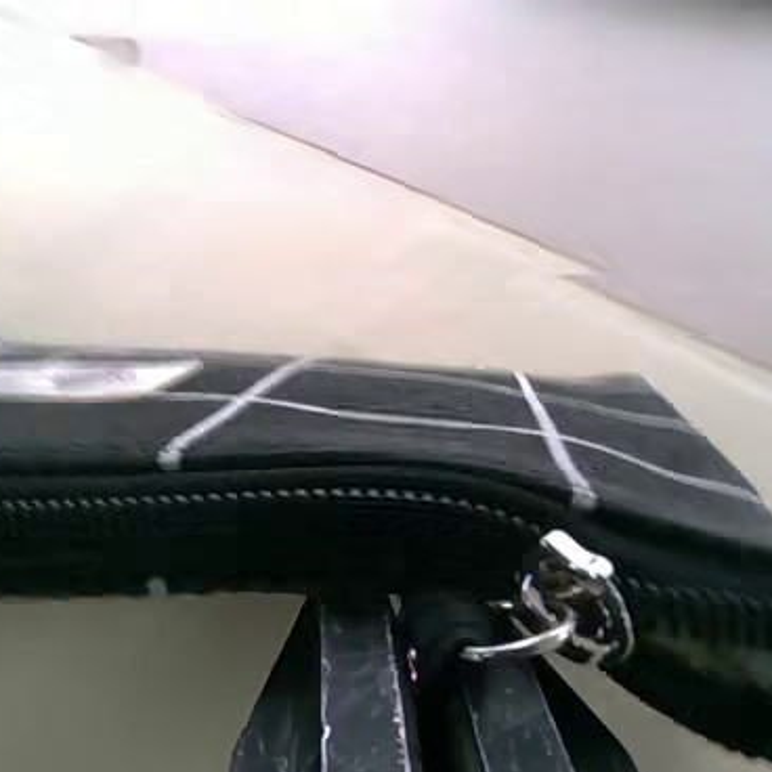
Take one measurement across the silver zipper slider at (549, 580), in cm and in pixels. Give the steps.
Real size ≈ 1.1 cm
Edge pixels: (547, 654), (551, 532)
Apparent size = √((551 − 547)² + (654 − 532)²) = 122 px
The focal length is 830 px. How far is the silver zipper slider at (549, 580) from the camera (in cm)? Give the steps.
Depth = focal length × real size ÷ apparent size = 830 × 1.1 ÷ 122 = 7.5 cm
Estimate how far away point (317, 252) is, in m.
0.21
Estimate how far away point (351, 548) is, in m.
0.08
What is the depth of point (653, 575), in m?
0.07
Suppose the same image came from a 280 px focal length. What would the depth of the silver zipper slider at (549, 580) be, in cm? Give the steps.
Depth = focal length × real size ÷ apparent size = 280 × 1.1 ÷ 122 = 2.5 cm
